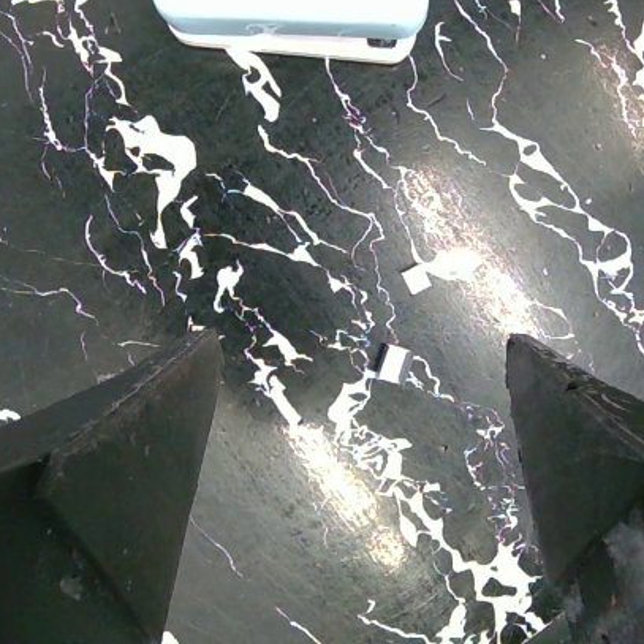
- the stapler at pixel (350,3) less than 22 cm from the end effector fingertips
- yes
